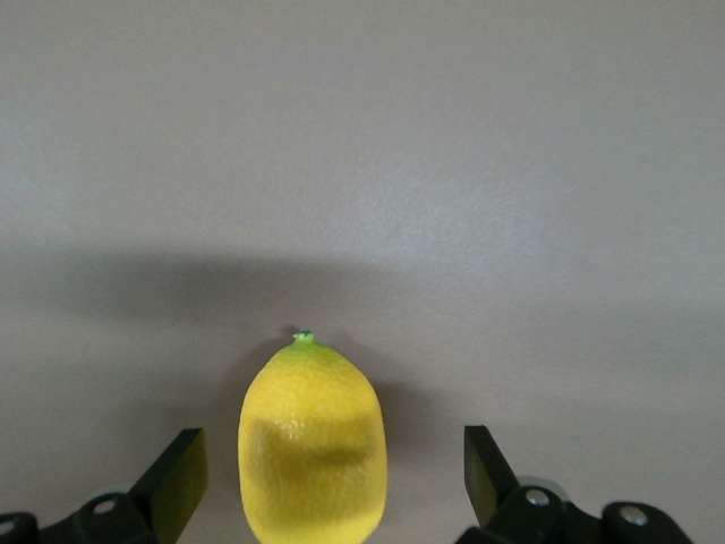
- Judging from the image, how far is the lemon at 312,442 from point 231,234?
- 99 mm
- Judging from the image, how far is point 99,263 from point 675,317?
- 273 mm
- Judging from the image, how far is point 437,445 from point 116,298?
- 165 mm
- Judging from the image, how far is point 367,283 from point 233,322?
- 64 mm
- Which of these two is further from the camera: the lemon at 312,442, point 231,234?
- point 231,234
